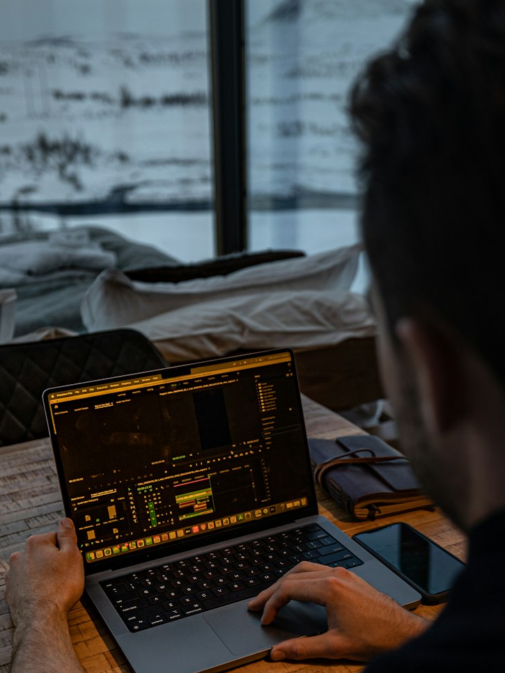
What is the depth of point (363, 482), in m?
1.245
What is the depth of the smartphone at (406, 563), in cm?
107.4
